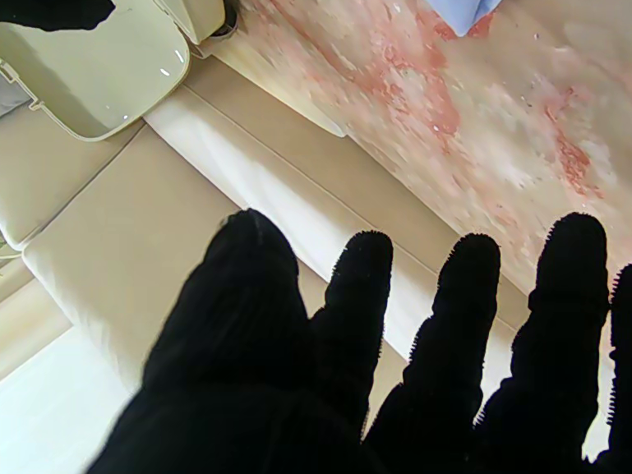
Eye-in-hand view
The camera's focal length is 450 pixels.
Comparing point 568,100 with point 58,450, the object at greater depth is point 58,450.
Comparing point 477,54 with point 36,133, the object at greater depth is point 36,133.
Comparing point 583,192 with point 445,363, the object at greater depth is point 583,192.
Straight-line distance, point 311,164 to point 583,192: 36 cm.
The distance between the lens and point 311,164 is 56 cm.
